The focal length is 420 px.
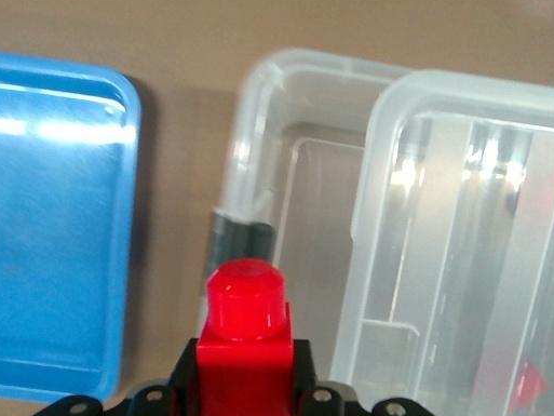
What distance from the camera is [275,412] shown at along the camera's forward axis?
0.131 metres

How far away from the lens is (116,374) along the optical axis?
0.401 m

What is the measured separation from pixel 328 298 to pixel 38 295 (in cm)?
29.9

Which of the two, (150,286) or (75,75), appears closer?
(75,75)

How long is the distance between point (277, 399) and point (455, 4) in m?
0.403

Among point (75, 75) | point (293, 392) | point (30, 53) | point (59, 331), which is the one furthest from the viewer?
point (59, 331)

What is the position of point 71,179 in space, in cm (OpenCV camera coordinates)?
(-20.2, -2.8, 41.0)

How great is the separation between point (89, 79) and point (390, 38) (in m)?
0.278

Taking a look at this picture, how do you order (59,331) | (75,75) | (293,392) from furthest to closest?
1. (59,331)
2. (75,75)
3. (293,392)

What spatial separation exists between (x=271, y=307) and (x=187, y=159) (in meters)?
0.301

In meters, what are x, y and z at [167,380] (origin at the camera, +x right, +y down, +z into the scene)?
(-0.034, 0.054, 0.129)

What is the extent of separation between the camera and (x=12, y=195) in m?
0.411

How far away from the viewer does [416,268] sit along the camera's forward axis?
301mm

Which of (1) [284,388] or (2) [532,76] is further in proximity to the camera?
(2) [532,76]

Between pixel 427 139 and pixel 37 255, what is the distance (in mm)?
383

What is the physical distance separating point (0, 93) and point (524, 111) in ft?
1.437

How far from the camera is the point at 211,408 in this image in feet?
0.431

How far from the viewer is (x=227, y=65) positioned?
401 mm

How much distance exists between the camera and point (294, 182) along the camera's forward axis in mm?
415

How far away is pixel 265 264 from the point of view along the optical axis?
0.479 ft

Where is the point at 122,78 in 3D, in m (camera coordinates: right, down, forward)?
(-0.137, -0.115, 0.373)

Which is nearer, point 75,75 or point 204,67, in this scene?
point 75,75

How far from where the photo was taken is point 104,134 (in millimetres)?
405
